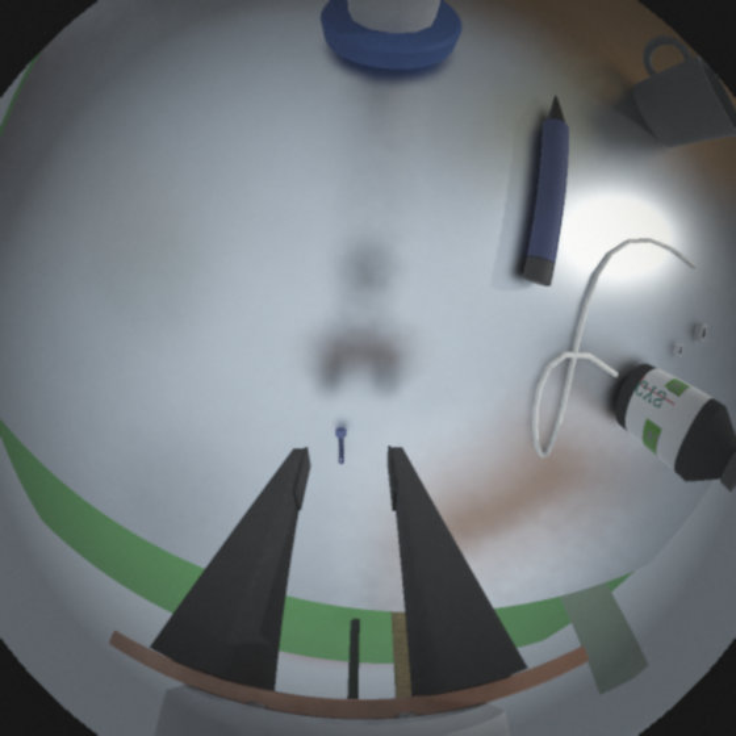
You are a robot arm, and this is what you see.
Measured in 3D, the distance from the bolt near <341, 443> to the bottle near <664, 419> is 24.1 cm.
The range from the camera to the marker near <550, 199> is 11.8 cm.
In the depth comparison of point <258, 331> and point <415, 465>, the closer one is point <258, 331>.
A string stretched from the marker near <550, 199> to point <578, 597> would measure 288.7 cm.
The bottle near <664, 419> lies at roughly 12.3 cm from the camera.
